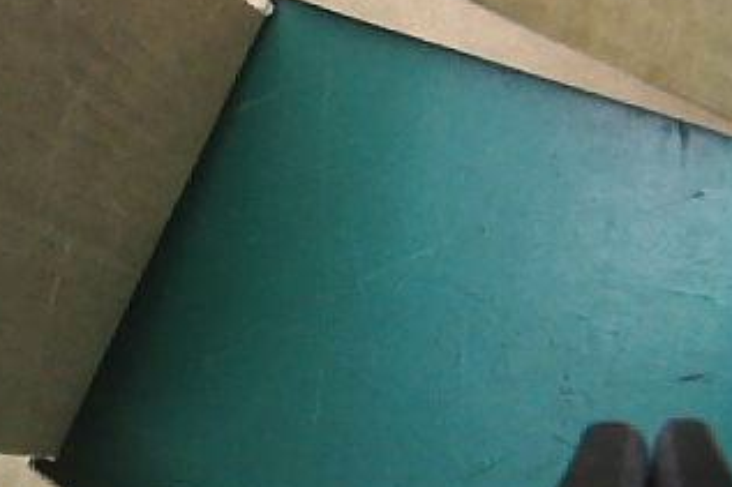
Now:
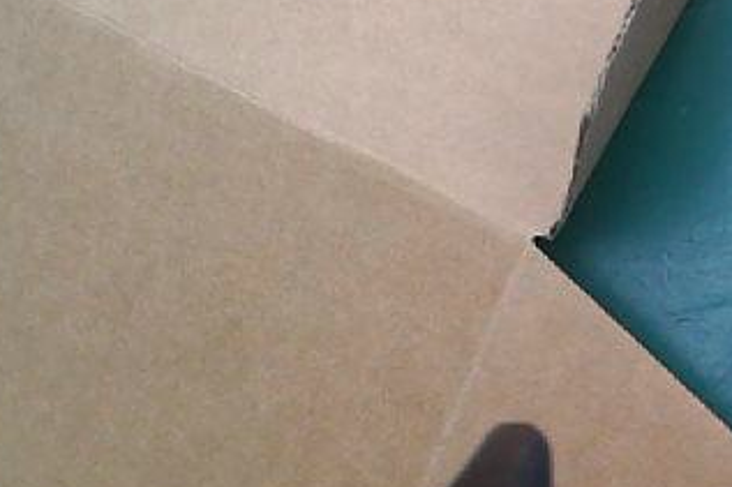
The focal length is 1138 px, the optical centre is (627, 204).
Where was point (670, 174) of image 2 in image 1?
[241, 328]
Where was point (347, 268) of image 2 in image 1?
out of view
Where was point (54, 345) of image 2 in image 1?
out of view
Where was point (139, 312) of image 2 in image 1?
out of view
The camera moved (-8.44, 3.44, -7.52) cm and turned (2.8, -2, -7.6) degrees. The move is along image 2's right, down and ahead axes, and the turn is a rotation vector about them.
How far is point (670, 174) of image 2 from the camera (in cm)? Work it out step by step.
Same point in image 1: (241, 328)
Lens distortion: small
With the camera's turn undone = (241, 328) rotated by (-2.8, 2, 7.6) degrees = (266, 333)
Shift in x = 266 - 670 = -404 px
Pixels from centre = 266 - 627 = -361 px
Depth = (focal length * move right - pixels from centre * move ahead) / shift = (1138 * (-8.44) - (-361) * (-7.52)) / (-404) = (-9604.72 - 2714.72) / (-404) = -12319.44 / (-404) = 30.5 cm
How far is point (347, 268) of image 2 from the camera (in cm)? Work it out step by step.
Same point in image 1: out of view, so can't triangulate
Estimated depth: about 31.1 cm
